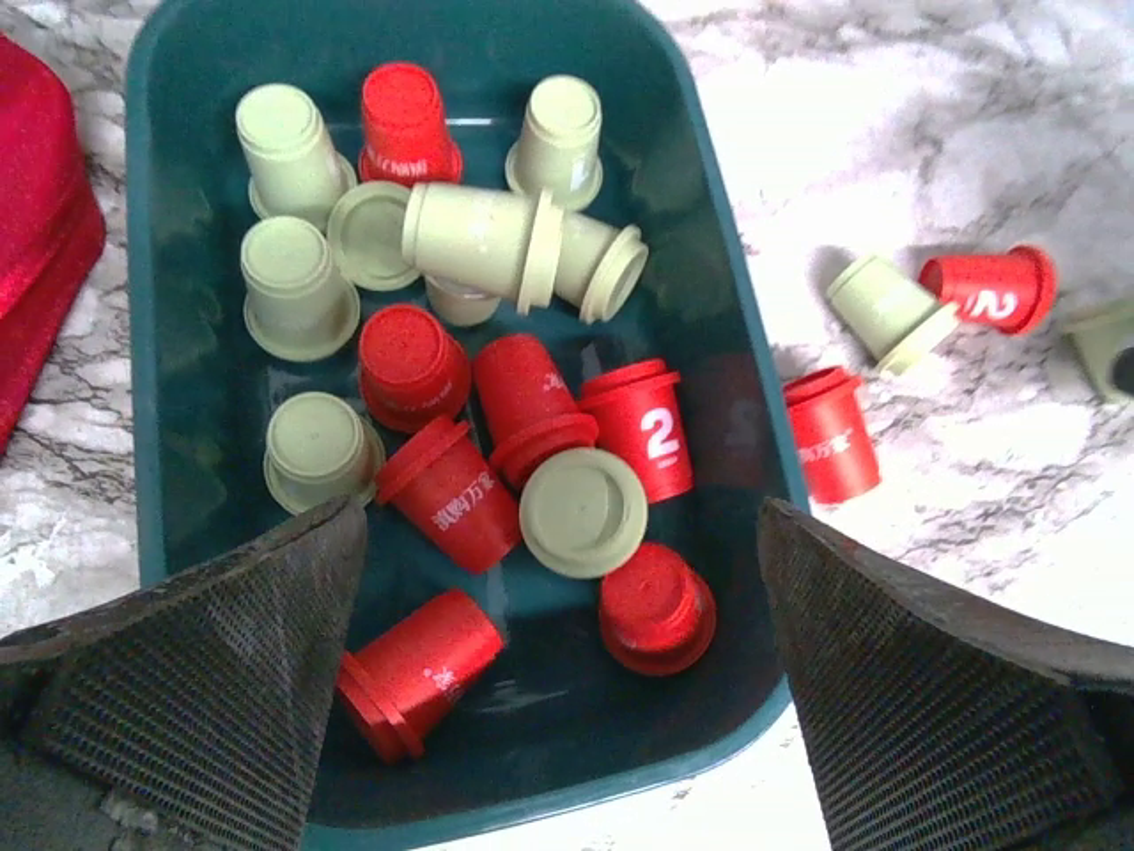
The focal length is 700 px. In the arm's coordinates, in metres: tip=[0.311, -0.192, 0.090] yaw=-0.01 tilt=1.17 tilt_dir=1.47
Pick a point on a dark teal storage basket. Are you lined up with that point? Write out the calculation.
Dark teal storage basket: pixel (560, 731)
Going straight down, the gripper lands at: (504, 544)
Gap right in the image ≈ 0.019 m
Gap up in the image ≈ -0.053 m
Image right, in the arm's axes = (cos(yaw), sin(yaw)) = (cos(-0.01), sin(-0.01)) = (1.000, -0.010)
Image up, in the arm's axes = (-sin(yaw), cos(yaw)) = (0.010, 1.000)
Move = gap right × image right + gap up × image up = 0.019 × (1.000, -0.010) + (-0.053) × (0.010, 1.000) = (0.018, -0.053) m
Target = tip + move = (0.311, -0.192) + (0.018, -0.053) = (0.329, -0.245) m
Distance to move = √(0.018² + (-0.053)²) = 0.056 m
Lined up (within 0.02 m)? 0.056 ≥ 0.02, so no
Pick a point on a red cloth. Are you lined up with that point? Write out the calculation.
Red cloth: pixel (54, 229)
Going straight down, the gripper lands at: (504, 544)
Gap right in the image ≈ -0.145 m
Gap up in the image ≈ 0.099 m
Image right, in the arm's axes = (cos(yaw), sin(yaw)) = (cos(-0.01), sin(-0.01)) = (1.000, -0.010)
Image up, in the arm's axes = (-sin(yaw), cos(yaw)) = (0.010, 1.000)
Move = gap right × image right + gap up × image up = -0.145 × (1.000, -0.010) + 0.099 × (0.010, 1.000) = (-0.144, 0.100) m
Target = tip + move = (0.311, -0.192) + (-0.144, 0.100) = (0.167, -0.092) m
Distance to move = √((-0.144)² + 0.100²) = 0.175 m
Lined up (within 0.02 m)? 0.175 ≥ 0.02, so no
